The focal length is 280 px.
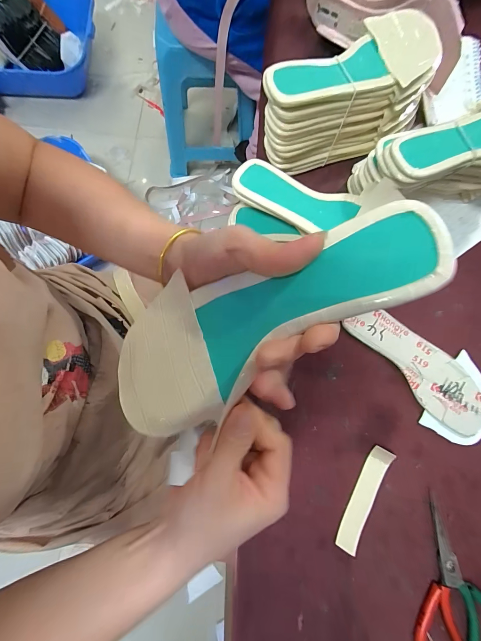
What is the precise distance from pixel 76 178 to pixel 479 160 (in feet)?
1.385

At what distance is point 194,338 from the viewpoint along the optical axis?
0.655 ft

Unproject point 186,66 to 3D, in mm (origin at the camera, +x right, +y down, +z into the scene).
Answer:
(-159, -742, 823)

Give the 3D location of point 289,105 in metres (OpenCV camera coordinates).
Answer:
(0.057, -0.251, 0.329)

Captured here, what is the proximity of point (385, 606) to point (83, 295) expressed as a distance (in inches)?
21.12

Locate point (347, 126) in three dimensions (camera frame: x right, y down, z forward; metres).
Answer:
(0.146, -0.265, 0.386)

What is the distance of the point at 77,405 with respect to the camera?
11.55 inches

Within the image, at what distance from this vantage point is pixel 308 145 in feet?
1.280

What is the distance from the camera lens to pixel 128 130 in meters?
1.280

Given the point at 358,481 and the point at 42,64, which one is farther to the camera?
the point at 42,64

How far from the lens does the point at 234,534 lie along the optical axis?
17.7 cm

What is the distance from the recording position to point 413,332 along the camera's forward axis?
15.02 inches

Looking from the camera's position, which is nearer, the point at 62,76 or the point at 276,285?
the point at 276,285

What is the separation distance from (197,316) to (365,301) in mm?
109

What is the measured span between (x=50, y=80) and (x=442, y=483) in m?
1.807

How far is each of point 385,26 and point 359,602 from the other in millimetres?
701

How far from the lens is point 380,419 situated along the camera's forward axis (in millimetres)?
359

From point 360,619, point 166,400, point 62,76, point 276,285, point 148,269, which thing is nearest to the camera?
point 276,285

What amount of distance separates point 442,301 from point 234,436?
374mm

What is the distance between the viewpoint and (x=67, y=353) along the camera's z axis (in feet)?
0.901

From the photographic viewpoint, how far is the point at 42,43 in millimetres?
1169

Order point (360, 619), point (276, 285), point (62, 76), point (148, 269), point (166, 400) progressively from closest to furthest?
point (276, 285) → point (166, 400) → point (148, 269) → point (360, 619) → point (62, 76)

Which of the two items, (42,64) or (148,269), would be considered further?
(42,64)
